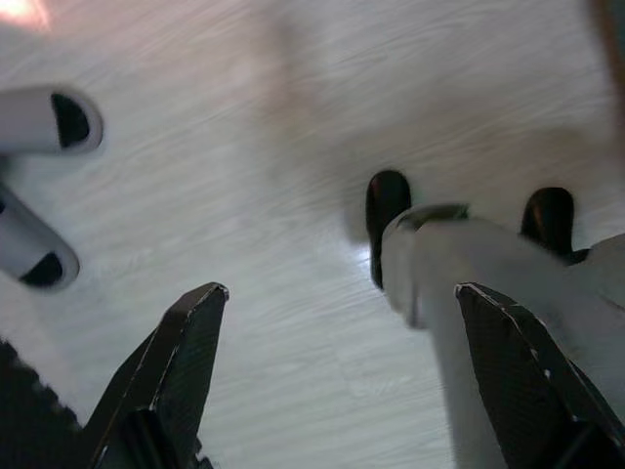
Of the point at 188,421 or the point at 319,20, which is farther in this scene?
the point at 319,20

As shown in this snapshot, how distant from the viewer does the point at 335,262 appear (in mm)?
641

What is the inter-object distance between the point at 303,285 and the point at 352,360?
6.27 inches

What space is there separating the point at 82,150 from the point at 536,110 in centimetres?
69.1

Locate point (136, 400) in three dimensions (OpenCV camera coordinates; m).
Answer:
(-0.030, 0.028, 0.067)

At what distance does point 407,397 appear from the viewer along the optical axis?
69.6 cm

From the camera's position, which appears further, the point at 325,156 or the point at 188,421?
the point at 325,156

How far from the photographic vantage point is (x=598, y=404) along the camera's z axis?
2.56 inches

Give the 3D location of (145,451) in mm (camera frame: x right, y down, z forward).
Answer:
(-30, 38, 69)

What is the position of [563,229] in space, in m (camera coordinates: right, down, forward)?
(0.365, -0.006, 0.579)

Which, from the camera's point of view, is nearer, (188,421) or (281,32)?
(188,421)

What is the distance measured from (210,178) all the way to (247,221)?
88 mm

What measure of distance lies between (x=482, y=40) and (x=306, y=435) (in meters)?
0.71

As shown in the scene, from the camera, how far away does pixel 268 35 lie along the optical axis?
0.56 metres

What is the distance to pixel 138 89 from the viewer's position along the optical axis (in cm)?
59.1

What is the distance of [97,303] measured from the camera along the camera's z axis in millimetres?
687

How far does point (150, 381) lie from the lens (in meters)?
0.07

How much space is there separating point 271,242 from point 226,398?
0.32 meters

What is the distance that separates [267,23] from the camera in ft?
1.83

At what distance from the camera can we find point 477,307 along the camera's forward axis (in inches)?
4.10

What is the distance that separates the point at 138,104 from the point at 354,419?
0.64 metres
